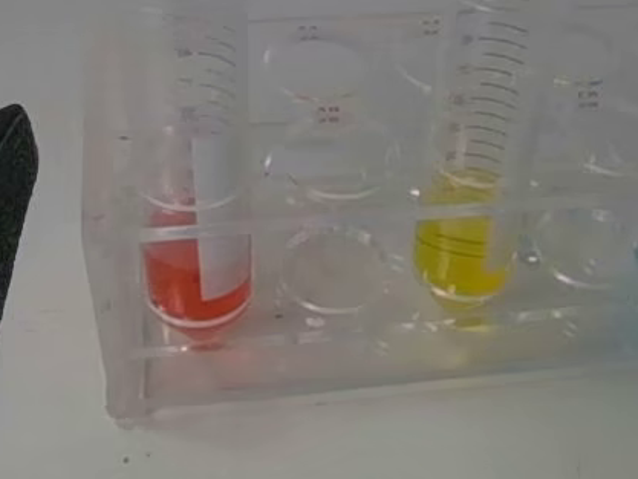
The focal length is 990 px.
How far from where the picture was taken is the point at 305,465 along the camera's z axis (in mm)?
280

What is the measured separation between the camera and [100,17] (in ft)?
1.324

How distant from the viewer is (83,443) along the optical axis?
28.0 cm

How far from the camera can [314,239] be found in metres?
0.291

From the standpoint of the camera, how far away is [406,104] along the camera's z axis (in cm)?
37.5

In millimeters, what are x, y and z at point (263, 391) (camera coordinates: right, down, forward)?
(-16, 43, 291)

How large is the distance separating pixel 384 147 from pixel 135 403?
5.16 inches

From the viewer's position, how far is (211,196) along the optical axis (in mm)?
242

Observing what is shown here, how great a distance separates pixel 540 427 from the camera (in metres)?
0.292

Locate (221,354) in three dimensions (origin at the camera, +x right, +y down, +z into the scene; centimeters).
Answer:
(-2.7, 3.1, 28.0)

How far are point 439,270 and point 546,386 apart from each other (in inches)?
1.98

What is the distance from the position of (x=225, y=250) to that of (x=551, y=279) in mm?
116

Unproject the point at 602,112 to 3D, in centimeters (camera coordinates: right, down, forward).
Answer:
(11.0, -5.0, 37.7)

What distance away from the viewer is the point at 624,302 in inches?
12.46

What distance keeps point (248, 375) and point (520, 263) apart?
95mm

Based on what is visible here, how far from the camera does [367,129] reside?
0.364 m
